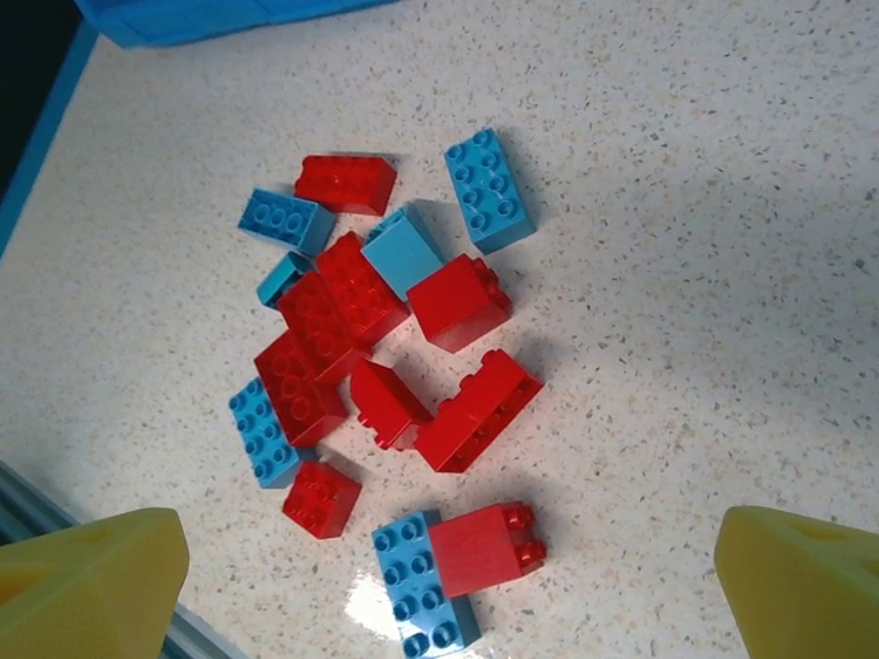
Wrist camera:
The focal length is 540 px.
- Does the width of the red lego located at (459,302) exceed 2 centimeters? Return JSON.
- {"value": true}
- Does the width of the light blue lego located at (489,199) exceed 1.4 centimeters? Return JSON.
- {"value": true}
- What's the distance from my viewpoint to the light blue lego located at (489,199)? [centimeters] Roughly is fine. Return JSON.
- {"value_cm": 29}
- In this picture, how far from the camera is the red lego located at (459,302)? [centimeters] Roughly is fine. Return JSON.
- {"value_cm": 27}
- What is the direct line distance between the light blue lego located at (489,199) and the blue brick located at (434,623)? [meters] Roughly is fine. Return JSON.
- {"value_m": 0.21}
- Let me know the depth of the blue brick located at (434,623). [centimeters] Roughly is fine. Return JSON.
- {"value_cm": 25}
